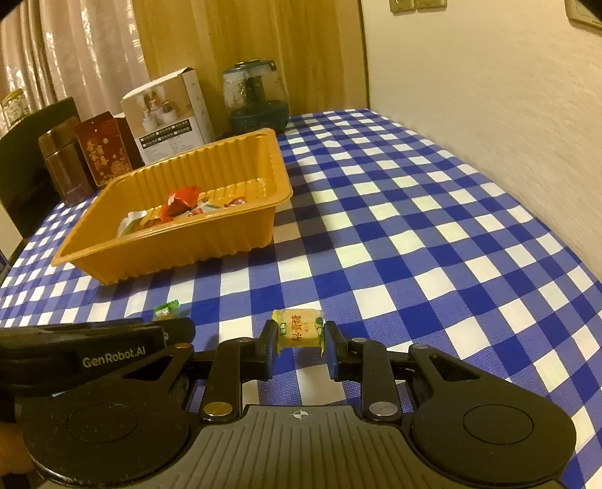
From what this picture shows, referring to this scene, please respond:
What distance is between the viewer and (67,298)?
0.881 ft

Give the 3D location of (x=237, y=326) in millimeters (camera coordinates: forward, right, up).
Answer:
(214, -49, -52)

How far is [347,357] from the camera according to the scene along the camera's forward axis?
0.094 m

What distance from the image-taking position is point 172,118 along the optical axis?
0.435 meters

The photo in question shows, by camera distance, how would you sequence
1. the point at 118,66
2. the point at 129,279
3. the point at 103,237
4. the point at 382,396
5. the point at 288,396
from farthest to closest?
the point at 118,66
the point at 103,237
the point at 129,279
the point at 288,396
the point at 382,396

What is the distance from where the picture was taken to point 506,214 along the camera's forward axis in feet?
0.860

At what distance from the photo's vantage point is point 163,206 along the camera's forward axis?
0.366 meters

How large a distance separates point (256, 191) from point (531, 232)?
34.7cm

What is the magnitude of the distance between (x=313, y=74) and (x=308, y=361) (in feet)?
2.056

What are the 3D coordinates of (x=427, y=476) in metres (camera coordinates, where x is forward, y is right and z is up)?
(0.036, 0.023, -0.039)

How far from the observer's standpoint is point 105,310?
0.814 feet

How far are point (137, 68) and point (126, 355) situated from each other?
1.561 m

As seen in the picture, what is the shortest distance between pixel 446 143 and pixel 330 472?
49.5 centimetres

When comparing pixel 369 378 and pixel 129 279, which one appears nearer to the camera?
pixel 369 378

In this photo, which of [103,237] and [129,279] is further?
[103,237]

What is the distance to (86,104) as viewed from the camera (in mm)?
1031

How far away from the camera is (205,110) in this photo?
1.746 ft

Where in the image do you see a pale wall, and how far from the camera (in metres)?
(489, 94), 0.262 metres
